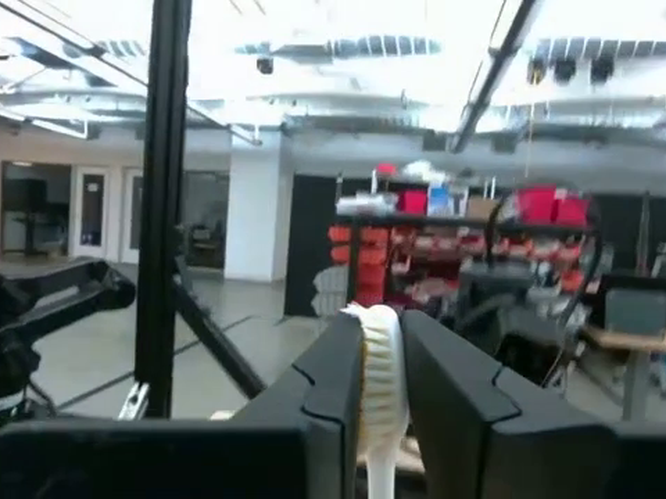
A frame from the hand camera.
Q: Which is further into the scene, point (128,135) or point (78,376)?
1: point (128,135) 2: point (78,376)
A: 1
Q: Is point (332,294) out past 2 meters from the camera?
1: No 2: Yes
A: 2
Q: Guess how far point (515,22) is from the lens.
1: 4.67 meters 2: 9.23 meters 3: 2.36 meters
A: 3
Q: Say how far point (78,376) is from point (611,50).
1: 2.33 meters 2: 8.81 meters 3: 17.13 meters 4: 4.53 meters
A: 4
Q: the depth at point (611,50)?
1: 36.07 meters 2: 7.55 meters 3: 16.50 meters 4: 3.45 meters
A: 4
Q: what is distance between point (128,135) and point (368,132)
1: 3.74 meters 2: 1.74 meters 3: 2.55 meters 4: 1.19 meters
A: 3
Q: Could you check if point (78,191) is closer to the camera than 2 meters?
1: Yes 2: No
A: 2
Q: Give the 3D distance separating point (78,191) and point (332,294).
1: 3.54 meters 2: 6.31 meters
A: 1
